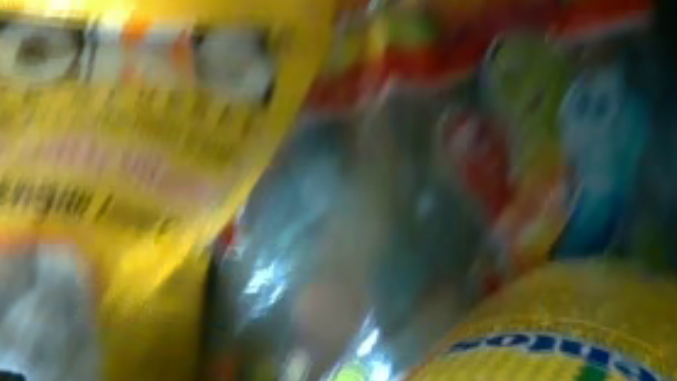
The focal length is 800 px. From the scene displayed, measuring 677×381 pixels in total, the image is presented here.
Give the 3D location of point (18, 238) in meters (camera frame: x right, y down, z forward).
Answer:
(-0.044, 0.006, 0.114)

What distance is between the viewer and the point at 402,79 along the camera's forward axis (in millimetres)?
153

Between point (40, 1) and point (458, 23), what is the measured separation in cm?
7.9

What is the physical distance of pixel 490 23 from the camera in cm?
16.0

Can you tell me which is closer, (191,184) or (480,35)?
(191,184)

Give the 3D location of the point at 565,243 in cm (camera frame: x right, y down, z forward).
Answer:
(4.5, 1.0, 15.6)

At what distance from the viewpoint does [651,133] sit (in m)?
0.156

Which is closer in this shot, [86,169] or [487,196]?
[86,169]

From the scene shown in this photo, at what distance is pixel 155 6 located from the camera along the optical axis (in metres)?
0.152

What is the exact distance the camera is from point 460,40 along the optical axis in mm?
157

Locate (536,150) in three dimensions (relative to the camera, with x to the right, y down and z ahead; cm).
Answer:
(4.0, -0.8, 15.9)

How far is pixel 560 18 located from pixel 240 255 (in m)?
0.085

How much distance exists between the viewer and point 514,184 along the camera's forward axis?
15.9cm

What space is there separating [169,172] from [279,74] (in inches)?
1.34

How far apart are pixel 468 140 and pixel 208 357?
7.3cm

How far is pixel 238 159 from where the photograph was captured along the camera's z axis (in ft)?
0.479

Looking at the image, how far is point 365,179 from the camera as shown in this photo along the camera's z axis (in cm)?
16.3

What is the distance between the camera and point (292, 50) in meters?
0.161

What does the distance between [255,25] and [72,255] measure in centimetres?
5.8

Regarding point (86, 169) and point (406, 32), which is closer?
point (86, 169)

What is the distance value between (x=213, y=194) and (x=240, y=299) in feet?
0.119
